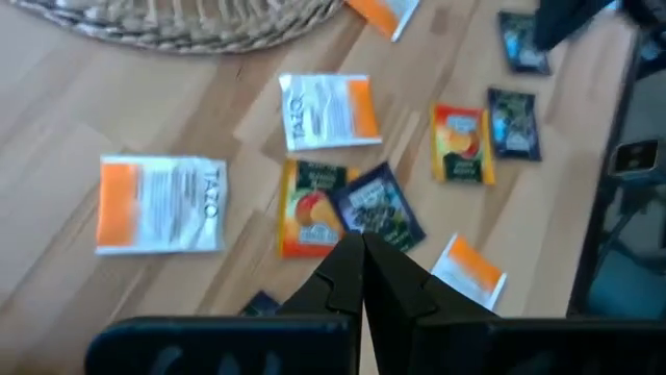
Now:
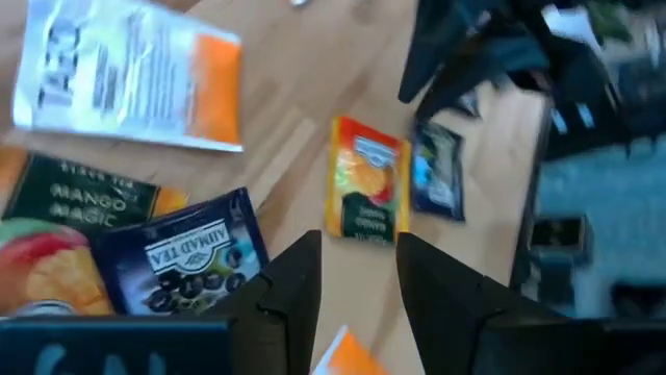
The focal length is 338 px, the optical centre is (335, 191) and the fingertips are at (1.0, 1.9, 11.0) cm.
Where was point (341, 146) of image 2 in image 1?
[438, 125]
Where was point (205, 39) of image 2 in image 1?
[351, 83]
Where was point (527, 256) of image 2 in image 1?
[611, 180]
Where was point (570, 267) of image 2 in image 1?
[649, 184]
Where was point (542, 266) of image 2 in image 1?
[625, 186]
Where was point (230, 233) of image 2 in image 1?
[383, 186]
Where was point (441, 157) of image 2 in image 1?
[515, 115]
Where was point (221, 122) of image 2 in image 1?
[368, 127]
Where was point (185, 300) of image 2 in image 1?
[370, 220]
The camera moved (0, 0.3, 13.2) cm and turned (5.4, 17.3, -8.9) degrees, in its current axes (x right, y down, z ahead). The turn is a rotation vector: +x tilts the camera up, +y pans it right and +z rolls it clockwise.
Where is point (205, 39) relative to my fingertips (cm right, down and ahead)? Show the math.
Match in image 1: (351, 83)
Lens distortion: small
Corrected for the turn = (351, 83) rotated by (-5.4, -17.3, 8.9) degrees = (263, 111)
Parallax in y = 111 - 39 = 72 px
Pixels from centre = 111 - 191 = -80 px
Depth = (focal length × move down - pixels from centre × move ahead) / parallax = (338 × 0.3 - (-80) × 13.2) / 72 = (101.4 - (-1056)) / 72 = 1157.4 / 72 = 16.1 cm
Right of the camera = (x - centre x) × depth / focal length = (205 - 335) × 16.1 / 338 = -6.2 cm
Down from the camera = (y - centre y) × depth / focal length = (39 - 191) × 16.1 / 338 = -7.2 cm
Offset = (right, down, depth) - fingertips = (-6.2, -7.2, 16.1) - (1.0, 1.9, 11.0) = (-7.2, -9.1, 5.1) cm
Between the fingers? no
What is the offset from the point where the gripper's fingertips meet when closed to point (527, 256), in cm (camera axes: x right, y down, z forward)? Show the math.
Match in image 1: (611, 180)
Lens distortion: small
Corrected for the turn = (611, 180) rotated by (-5.4, -17.3, 8.9) degrees = (469, 240)
Parallax in x = 469 - 527 = -58 px
Pixels from centre = 469 - 335 = 134 px
Depth = (focal length × move right - pixels from centre × move ahead) / parallax = (338 × 0 - 134 × 13.2) / (-58) = (0 - 1768.8) / (-58) = -1768.8 / (-58) = 30.5 cm
Right of the camera ≈ 17.5 cm
Down from the camera ≈ 6.0 cm
Offset = (right, down, depth) - fingertips = (17.5, 6.0, 30.5) - (1.0, 1.9, 11.0) = (16.5, 4.1, 19.5) cm
Between the fingers? no
